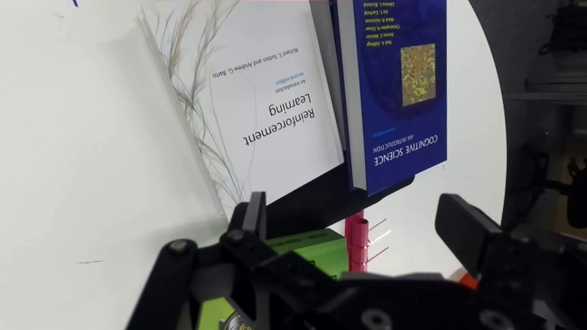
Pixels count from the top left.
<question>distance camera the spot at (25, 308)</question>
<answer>29.9 cm</answer>
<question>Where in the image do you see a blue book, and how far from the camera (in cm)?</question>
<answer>(406, 119), 42.5 cm</answer>
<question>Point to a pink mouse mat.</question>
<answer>I can't see the pink mouse mat here.</answer>
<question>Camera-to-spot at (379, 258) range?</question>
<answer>59.5 cm</answer>
